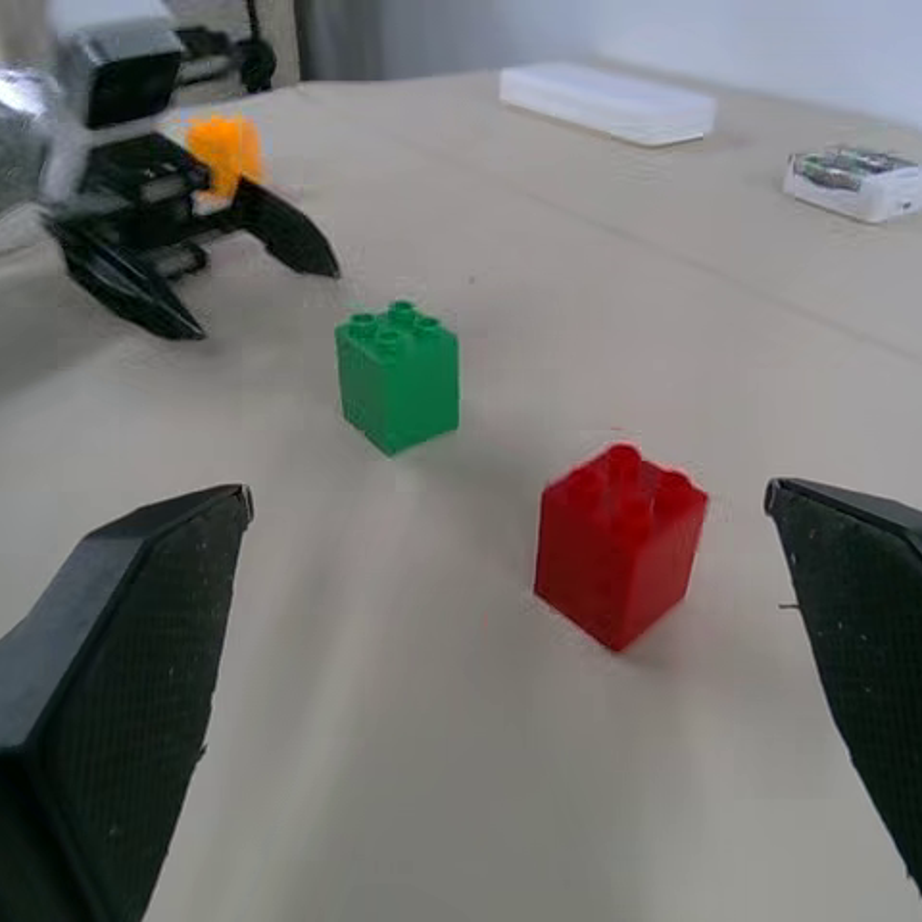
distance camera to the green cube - 24.6 cm
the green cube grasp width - 4.1 cm
